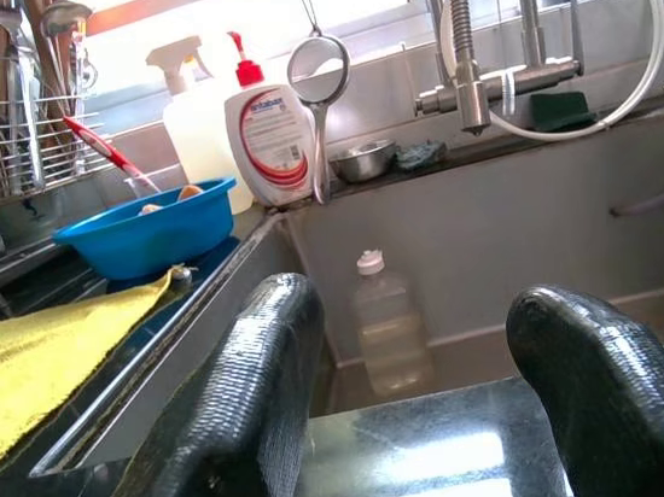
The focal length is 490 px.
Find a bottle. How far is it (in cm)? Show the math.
Position in the image: (392, 335)
Opposite edges: (358, 329), (419, 316)
Apparent span = √((419 − 358)² + (329 − 316)²) = 62 px
Real span ≈ 7.4 cm
Distance from the camera = focal length × real span / apparent span = 490 × 7.4 / 62 = 58.5 cm
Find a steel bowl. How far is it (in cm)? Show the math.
Position in the image: (363, 163)
Opposite edges: (336, 172), (394, 152)
Apparent span = √((394 − 336)² + (172 − 152)²) = 61 px
Real span ≈ 7.2 cm
Distance from the camera = focal length × real span / apparent span = 490 × 7.2 / 61 = 57.8 cm
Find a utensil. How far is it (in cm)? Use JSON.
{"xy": [318, 68], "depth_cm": 57.1}
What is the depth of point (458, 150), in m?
0.575
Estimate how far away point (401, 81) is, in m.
0.580
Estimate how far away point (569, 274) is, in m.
0.596
